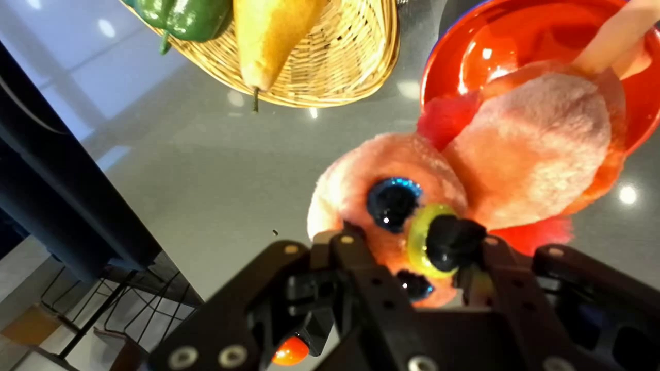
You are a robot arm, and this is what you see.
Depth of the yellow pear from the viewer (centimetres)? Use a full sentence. The yellow pear appears at a camera distance of 25.6 cm.
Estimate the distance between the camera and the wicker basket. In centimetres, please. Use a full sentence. In camera coordinates, the wicker basket has a depth of 29.5 cm.
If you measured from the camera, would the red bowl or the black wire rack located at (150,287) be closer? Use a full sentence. Depth-wise, of the red bowl and the black wire rack located at (150,287), the nearer is the red bowl.
